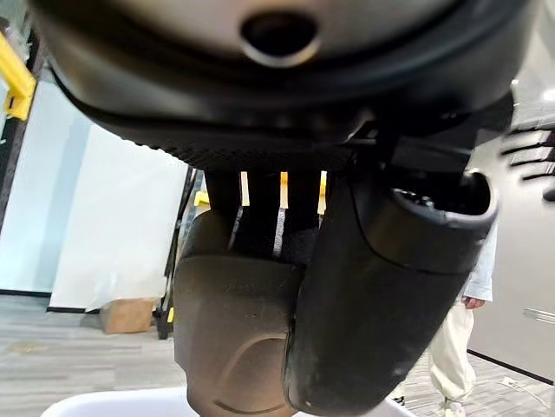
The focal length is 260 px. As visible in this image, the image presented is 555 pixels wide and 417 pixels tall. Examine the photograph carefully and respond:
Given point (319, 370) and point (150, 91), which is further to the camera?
point (319, 370)

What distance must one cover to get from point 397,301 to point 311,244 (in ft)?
0.123

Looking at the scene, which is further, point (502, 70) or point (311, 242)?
point (311, 242)

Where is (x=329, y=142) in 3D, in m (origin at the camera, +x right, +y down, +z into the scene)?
(0.010, -0.019, 0.061)

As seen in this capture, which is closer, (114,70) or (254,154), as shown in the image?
(114,70)

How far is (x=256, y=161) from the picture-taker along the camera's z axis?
0.256ft

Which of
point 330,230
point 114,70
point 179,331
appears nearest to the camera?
point 114,70

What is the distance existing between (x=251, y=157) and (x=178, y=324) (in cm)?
8.4

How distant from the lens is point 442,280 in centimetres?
6.5

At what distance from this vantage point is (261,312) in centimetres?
9.4

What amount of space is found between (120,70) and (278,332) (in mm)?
88

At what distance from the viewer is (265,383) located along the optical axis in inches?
4.60

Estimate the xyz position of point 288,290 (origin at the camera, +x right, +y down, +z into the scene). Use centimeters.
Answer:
(0.0, 2.4, 9.3)

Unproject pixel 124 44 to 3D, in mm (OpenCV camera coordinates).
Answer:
(-29, -32, 47)

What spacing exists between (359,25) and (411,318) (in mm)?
68

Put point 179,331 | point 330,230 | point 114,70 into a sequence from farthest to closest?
point 179,331 → point 330,230 → point 114,70

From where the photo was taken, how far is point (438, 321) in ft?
0.240

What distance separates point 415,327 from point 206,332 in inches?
3.04

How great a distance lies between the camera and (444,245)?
6.0 centimetres

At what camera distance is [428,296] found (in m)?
0.067

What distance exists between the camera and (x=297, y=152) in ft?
0.222

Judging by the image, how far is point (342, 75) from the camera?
2.03 inches
